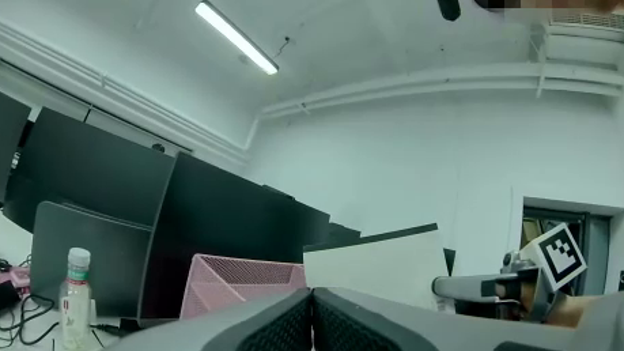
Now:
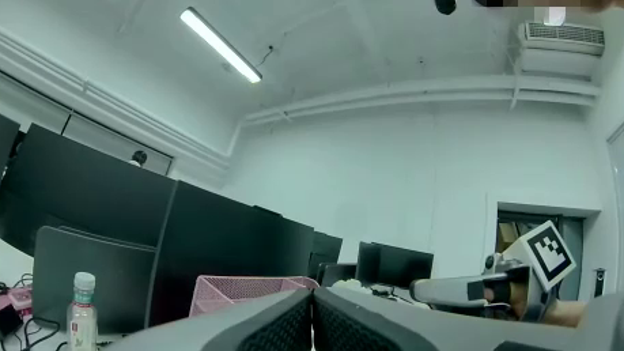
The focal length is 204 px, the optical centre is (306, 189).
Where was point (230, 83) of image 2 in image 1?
[247, 76]
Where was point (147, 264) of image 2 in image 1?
[145, 243]
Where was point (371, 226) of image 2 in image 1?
[391, 220]
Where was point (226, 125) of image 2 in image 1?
[244, 118]
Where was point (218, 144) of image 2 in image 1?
[236, 137]
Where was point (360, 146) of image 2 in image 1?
[380, 137]
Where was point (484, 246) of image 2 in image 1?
[508, 243]
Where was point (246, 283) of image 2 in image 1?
[250, 267]
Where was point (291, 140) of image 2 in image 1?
[309, 133]
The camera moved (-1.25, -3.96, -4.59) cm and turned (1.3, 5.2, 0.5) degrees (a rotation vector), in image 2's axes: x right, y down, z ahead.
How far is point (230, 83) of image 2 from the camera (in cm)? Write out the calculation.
In image 1: (247, 76)
Lens distortion: too large to triangulate
Depth by eye ≈ 318.4 cm
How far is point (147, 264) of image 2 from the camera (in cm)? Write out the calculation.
In image 1: (145, 243)
Lens distortion: too large to triangulate
Depth by eye ≈ 43.0 cm
